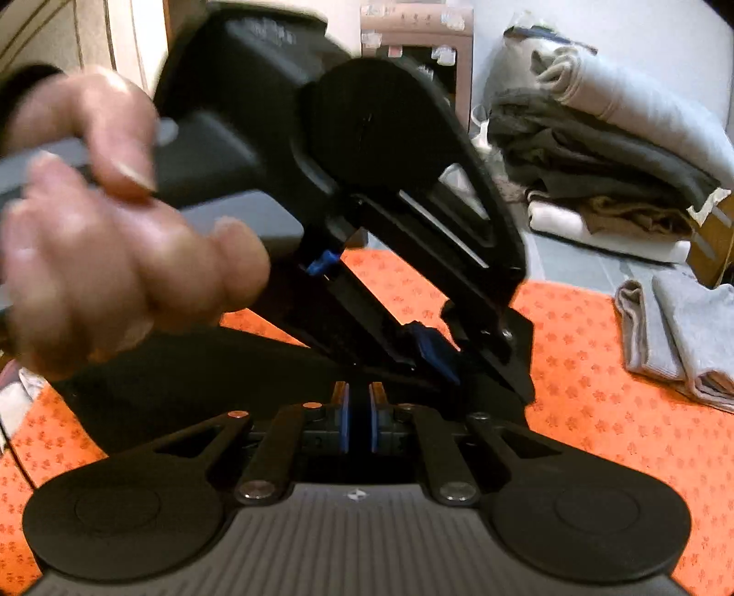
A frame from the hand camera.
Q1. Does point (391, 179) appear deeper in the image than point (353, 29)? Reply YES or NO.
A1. NO

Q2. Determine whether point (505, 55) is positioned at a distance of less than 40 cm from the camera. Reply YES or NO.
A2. NO

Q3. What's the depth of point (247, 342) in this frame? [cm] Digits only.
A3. 27.2

